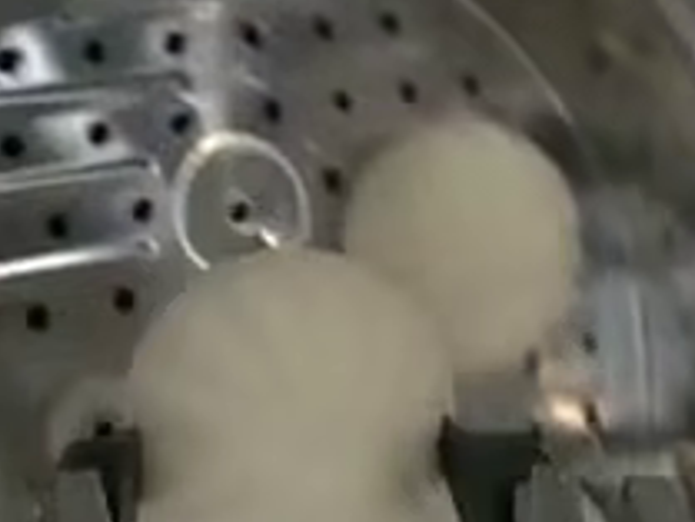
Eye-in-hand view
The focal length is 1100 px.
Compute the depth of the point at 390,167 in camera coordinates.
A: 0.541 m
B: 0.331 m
B: 0.331 m

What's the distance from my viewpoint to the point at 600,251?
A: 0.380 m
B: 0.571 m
A: 0.380 m

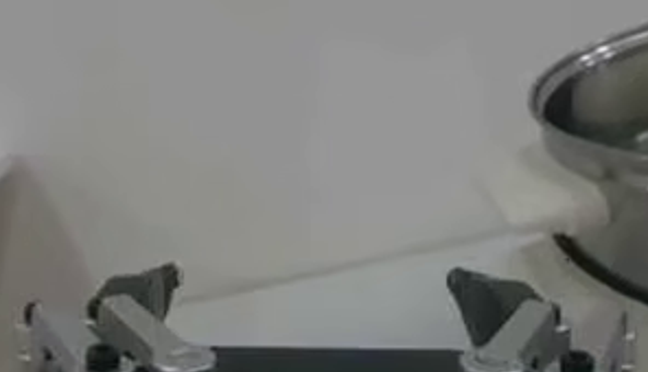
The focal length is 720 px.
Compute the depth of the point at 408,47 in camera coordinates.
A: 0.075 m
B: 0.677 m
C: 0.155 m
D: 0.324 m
B: 0.677 m

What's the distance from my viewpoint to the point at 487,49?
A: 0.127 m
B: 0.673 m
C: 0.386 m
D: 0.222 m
B: 0.673 m

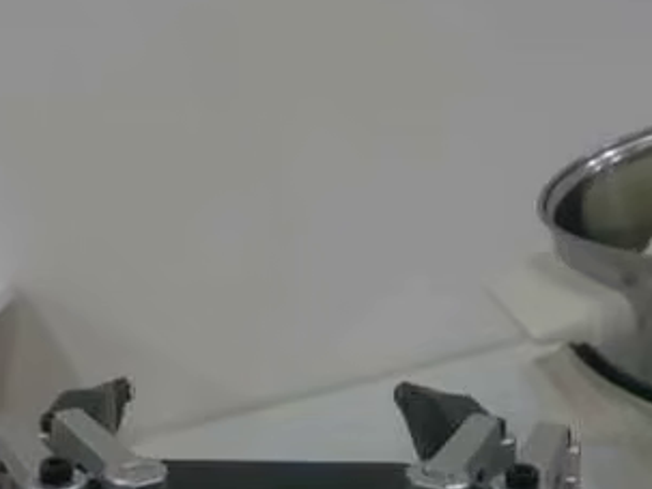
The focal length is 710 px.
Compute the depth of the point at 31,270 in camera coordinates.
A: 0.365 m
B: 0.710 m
B: 0.710 m

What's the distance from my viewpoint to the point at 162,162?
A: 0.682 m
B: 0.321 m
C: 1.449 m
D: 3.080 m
A: 0.682 m

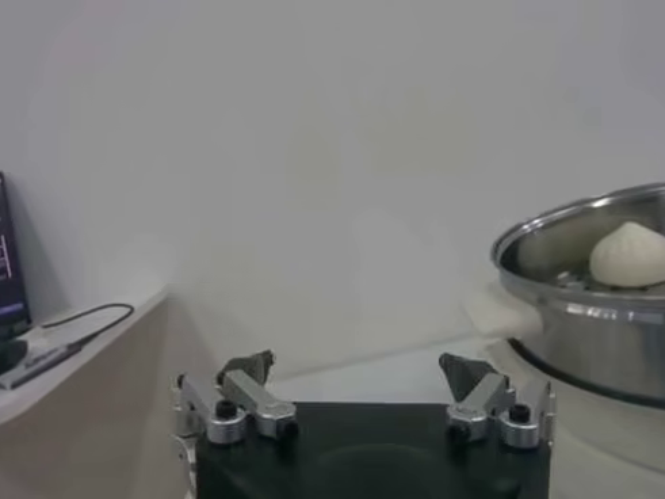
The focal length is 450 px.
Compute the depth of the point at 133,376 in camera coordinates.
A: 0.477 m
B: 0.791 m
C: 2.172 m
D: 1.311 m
B: 0.791 m

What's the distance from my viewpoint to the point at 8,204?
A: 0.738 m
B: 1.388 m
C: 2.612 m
A: 0.738 m

